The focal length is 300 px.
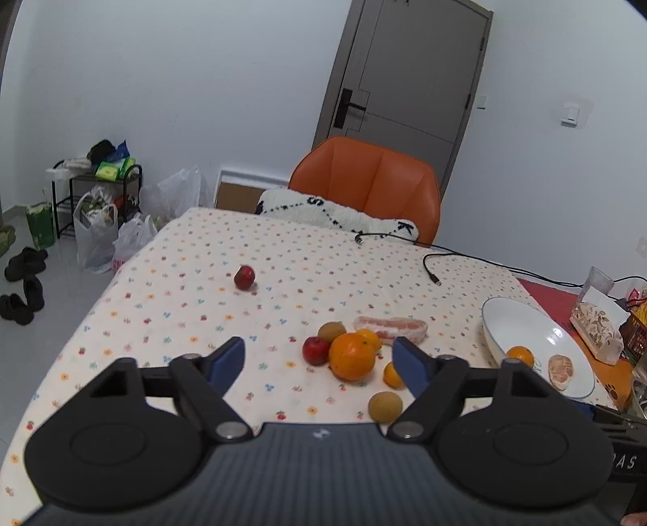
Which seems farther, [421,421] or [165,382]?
[165,382]

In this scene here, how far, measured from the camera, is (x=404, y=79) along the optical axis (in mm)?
1418

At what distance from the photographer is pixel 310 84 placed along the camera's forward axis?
1.416 m

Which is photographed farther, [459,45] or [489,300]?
[459,45]

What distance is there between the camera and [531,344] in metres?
0.353

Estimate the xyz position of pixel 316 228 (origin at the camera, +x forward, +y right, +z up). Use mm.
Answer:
(544, -7, 76)

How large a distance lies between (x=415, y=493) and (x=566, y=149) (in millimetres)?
1361

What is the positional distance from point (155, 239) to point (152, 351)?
21.1cm

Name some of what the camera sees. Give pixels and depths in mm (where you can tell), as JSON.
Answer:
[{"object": "orange chair", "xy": [372, 182], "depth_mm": 930}, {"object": "tissue box", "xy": [599, 328]}, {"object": "red fruit", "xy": [316, 350], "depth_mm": 252}, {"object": "rack", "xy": [101, 178], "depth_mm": 1283}, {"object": "white plate", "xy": [522, 320], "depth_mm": 381}, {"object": "peeled pomelo segment", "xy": [390, 328], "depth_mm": 302}]

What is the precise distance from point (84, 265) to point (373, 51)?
2000 mm

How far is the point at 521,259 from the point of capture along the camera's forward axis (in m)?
1.086

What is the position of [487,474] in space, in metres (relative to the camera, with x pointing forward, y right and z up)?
(0.041, 0.032, -0.039)

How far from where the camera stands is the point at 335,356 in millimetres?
242

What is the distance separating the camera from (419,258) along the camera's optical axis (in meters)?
0.543

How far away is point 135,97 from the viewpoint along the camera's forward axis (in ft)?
4.255

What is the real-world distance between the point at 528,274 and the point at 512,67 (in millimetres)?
1316

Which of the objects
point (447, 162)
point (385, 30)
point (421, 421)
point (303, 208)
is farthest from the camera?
point (447, 162)

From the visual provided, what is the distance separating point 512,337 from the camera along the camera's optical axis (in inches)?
14.17
